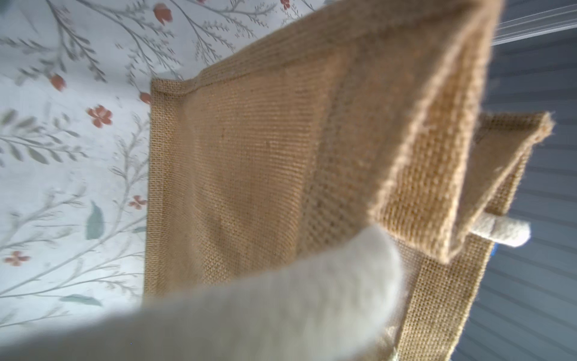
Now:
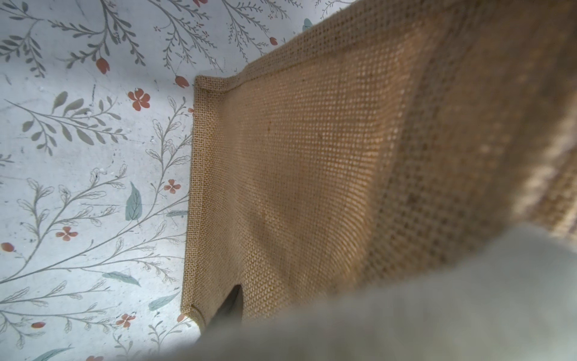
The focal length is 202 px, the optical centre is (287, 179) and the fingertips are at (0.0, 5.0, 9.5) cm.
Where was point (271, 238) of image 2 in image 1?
[227, 243]
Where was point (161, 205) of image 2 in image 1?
[126, 222]
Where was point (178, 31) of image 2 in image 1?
[141, 48]
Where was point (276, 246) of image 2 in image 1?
[232, 251]
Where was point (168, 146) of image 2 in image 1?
[133, 163]
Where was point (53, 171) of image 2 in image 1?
[2, 192]
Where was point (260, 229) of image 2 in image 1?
[217, 234]
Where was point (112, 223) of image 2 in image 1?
[71, 244]
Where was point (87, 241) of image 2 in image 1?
[41, 264]
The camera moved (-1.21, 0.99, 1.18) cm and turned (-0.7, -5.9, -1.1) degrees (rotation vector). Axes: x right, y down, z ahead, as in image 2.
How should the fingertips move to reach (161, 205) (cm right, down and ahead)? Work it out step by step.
In image 1: (126, 222)
Lens distortion: small
Corrected for the turn = (126, 222) rotated by (0.7, 5.9, 1.1) degrees = (157, 214)
Shift in y = 214 - 205 = 9 px, too small to triangulate
Depth by eye: about 21.0 cm
Right of the camera: about -13.2 cm
Down from the camera: about 2.5 cm
Offset = (right, down, depth) - fingertips = (-13.2, 2.5, 21.0) - (0.0, 5.0, 9.5) = (-13.2, -2.5, 11.5) cm
Between the fingers? no
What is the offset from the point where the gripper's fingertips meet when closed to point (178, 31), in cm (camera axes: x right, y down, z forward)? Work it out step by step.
In image 1: (141, 48)
Lens distortion: small, but non-square pixels can throw off triangulation
Depth by eye: about 18.7 cm
Right of the camera: about -10.2 cm
Down from the camera: about -12.9 cm
Offset = (right, down, depth) - fingertips = (-10.2, -12.9, 18.7) - (0.0, 5.0, 9.5) = (-10.2, -17.9, 9.2) cm
Between the fingers? no
